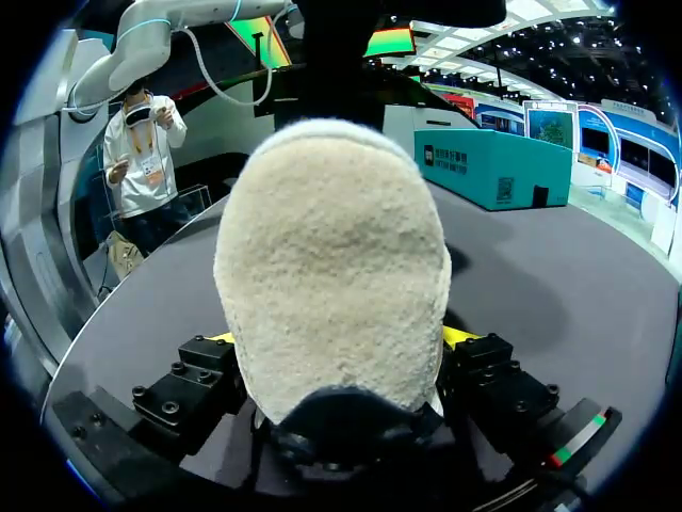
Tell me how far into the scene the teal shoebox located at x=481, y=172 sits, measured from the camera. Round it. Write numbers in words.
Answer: thirty-three centimetres
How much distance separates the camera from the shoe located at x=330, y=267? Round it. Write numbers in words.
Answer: five centimetres
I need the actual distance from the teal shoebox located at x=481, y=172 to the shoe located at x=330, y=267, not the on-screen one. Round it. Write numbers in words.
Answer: thirty-nine centimetres
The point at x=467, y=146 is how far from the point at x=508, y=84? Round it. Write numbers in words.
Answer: six hundred sixty-one centimetres
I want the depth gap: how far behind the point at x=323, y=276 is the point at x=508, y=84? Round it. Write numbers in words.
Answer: three hundred fifty-six centimetres
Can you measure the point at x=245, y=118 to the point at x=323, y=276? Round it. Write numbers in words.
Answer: two hundred seventy-one centimetres
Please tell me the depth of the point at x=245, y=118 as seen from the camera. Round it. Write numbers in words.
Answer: two hundred seven centimetres
